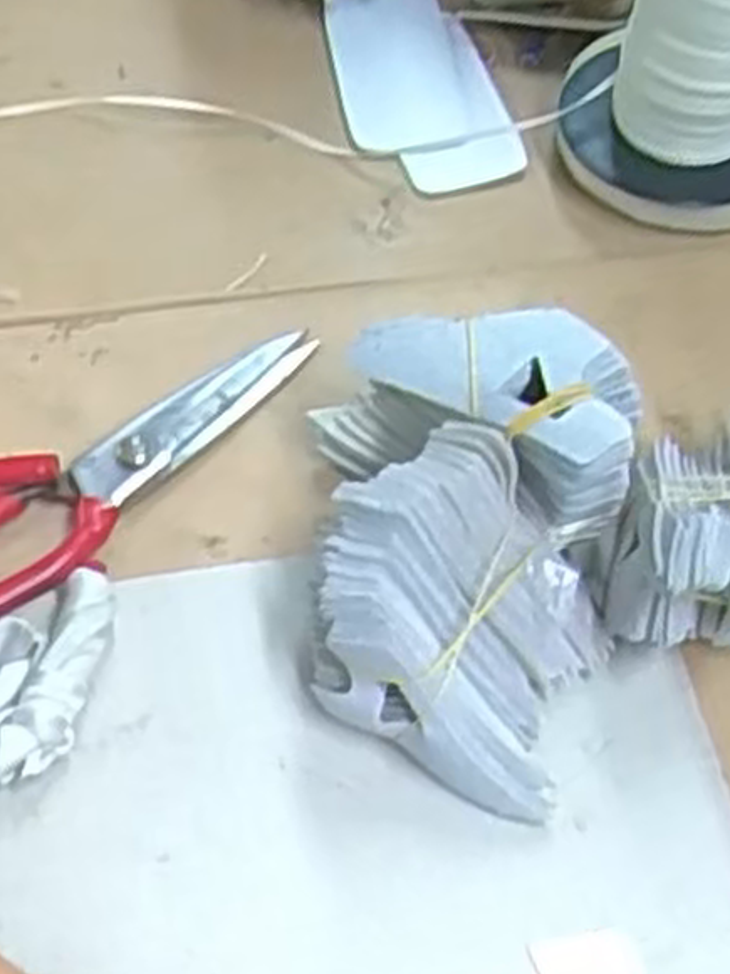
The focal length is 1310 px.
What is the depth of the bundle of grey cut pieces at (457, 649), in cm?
39.6
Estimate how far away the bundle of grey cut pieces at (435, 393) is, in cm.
42.0
